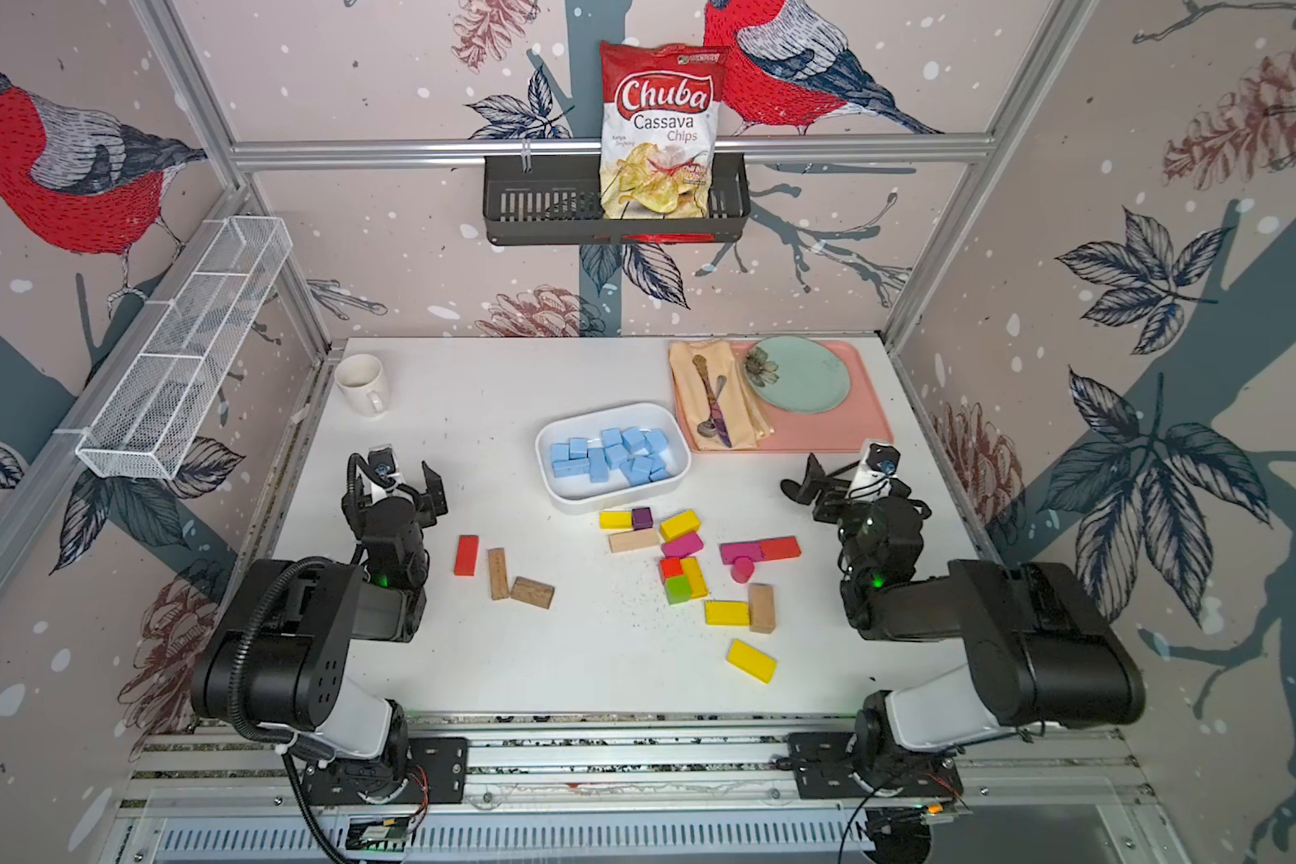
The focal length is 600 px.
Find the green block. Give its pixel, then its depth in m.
(678, 587), 0.879 m
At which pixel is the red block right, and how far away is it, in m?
(777, 547), 0.929 m
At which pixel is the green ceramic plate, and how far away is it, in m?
(799, 375), 1.149 m
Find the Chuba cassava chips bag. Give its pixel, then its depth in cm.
(659, 101), 84.1 cm
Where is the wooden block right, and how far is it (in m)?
(762, 596), 0.866 m
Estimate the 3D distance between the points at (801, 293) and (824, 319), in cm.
8.6
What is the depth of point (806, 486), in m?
0.840
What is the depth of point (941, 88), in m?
0.891
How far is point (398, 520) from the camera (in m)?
0.711
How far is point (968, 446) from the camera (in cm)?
104.5
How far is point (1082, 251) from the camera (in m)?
0.798
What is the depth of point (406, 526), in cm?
70.9
